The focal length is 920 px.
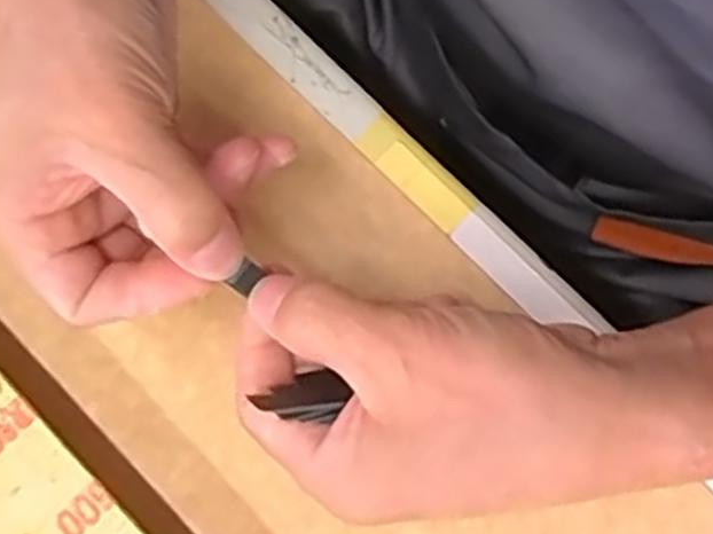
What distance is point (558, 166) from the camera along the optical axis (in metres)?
0.421

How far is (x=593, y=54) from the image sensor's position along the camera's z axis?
1.017 feet

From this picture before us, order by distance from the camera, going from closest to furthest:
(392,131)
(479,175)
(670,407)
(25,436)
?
(670,407) < (25,436) < (392,131) < (479,175)

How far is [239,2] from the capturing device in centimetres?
32.8

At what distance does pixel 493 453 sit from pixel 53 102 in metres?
0.148

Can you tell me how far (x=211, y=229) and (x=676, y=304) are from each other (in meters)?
0.313

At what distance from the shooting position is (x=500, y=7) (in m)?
0.321

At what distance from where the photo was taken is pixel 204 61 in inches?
12.88

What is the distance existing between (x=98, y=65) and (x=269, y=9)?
0.328 feet

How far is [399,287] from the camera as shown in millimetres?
316

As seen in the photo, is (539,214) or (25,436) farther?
(539,214)

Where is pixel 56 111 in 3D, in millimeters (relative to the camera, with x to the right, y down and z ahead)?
(-80, -42, 249)

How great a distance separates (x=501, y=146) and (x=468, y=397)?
0.224 metres

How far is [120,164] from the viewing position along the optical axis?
249 millimetres

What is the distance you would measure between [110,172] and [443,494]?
122 mm

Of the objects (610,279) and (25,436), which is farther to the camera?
(610,279)

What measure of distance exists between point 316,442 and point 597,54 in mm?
162

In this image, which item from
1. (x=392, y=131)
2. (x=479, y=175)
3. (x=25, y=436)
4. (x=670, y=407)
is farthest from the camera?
(x=479, y=175)

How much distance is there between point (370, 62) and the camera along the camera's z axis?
484 mm

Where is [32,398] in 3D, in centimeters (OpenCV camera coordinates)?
(-10.1, 4.0, 29.8)

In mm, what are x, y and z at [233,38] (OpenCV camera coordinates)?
(-44, -82, 328)

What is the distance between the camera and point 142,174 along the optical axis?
0.249 m

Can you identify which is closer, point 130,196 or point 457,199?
point 130,196
